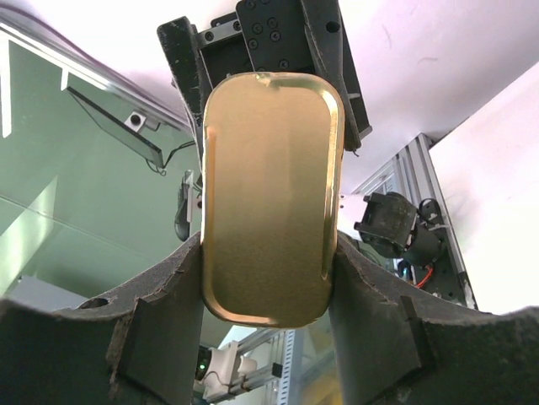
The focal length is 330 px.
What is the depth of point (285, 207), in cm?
11.9
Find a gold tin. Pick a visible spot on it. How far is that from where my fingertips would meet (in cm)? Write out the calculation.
Where the fingertips would meet: at (268, 239), depth ≈ 14.9 cm
Gold tin: at (274, 126), depth ≈ 11.5 cm
Forward = object depth - fingertip depth = 11.5 - 14.9 = -3.4 cm
Right of the fingertips ≈ 0.3 cm
Down from the fingertips ≈ -4.3 cm
Distance = √(forward² + right² + down²) = √((-3.4)² + 0.3² + (-4.3)²) = 5.5 cm
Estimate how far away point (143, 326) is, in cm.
6.6
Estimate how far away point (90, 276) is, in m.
1.821
